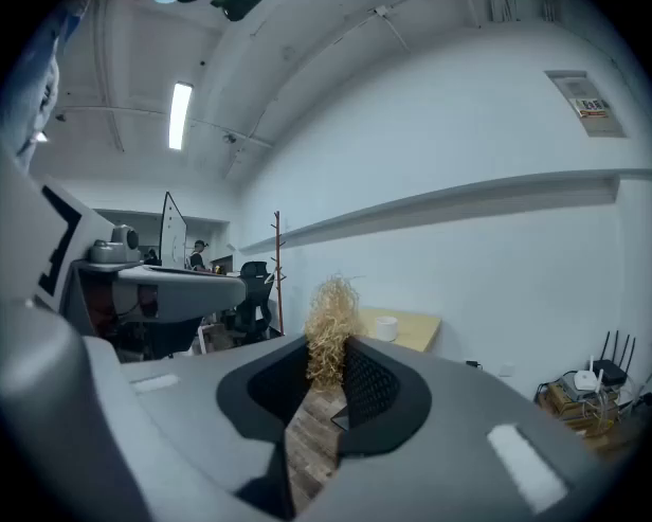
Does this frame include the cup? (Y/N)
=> Y
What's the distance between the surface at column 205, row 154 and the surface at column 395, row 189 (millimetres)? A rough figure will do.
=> 3318 millimetres
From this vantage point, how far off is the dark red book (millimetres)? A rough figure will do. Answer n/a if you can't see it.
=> n/a
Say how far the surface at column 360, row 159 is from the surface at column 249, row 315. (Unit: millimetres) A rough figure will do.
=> 1808 millimetres
